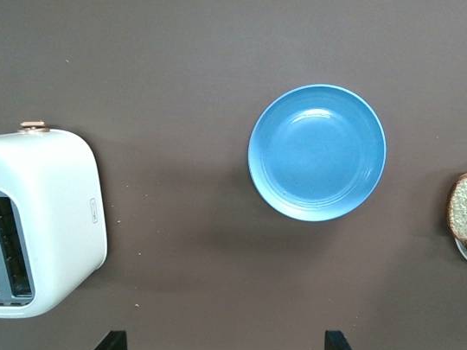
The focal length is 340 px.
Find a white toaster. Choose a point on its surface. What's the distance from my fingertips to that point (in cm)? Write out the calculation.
Where the fingertips would meet: pixel (227, 337), depth ~ 16.4 cm
White toaster: pixel (39, 237), depth ~ 38.8 cm
Ahead = object depth - fingertip depth = 38.8 - 16.4 = 22.4 cm
Right of the fingertips ~ -23.4 cm
Down from the fingertips ~ -3.2 cm
Total distance = sqrt(ahead**2 + right**2 + down**2) = sqrt(22.4**2 + (-23.4)**2 + (-3.2)**2) = 32.6 cm
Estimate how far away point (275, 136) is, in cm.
49.6
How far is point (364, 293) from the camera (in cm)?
57.8
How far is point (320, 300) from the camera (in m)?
0.583
